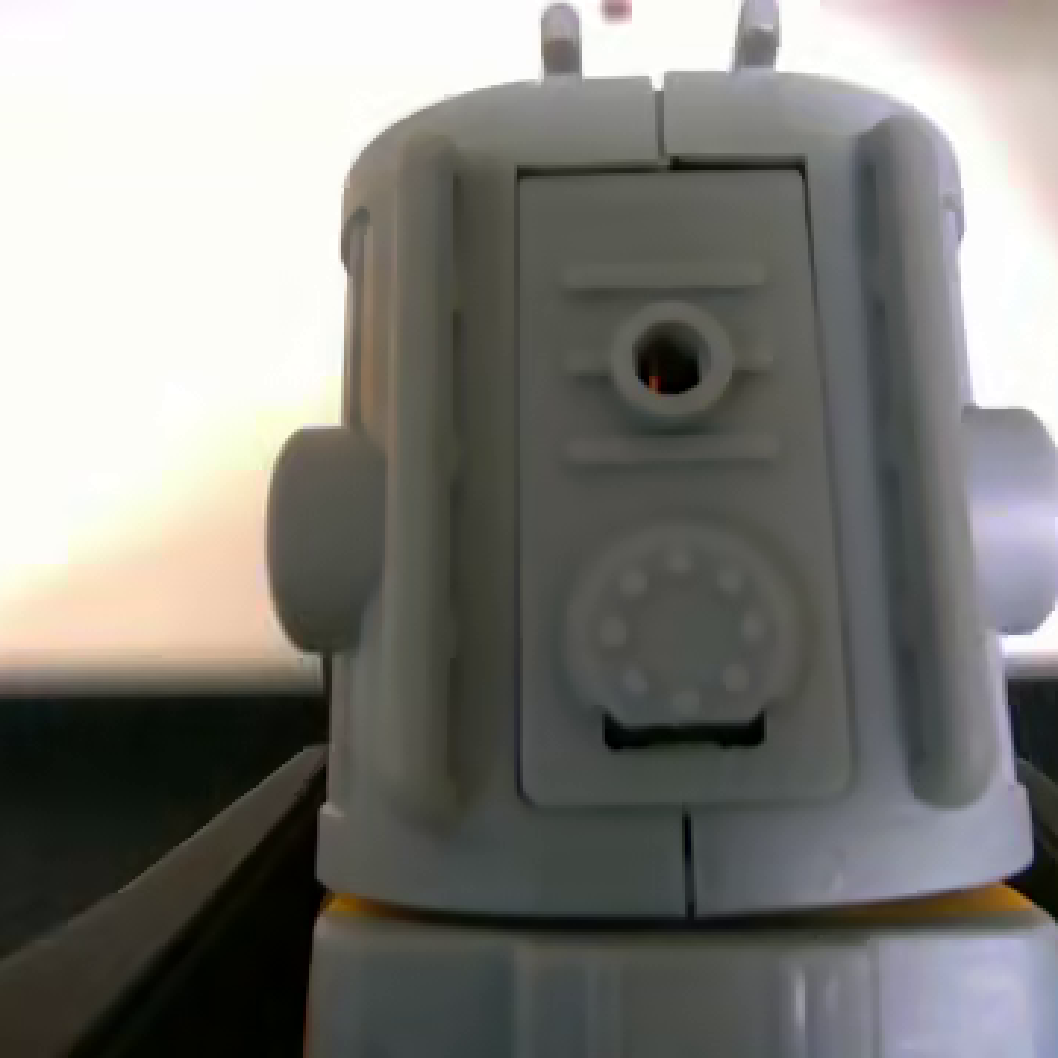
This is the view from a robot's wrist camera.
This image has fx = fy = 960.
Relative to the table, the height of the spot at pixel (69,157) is 0.000 m.
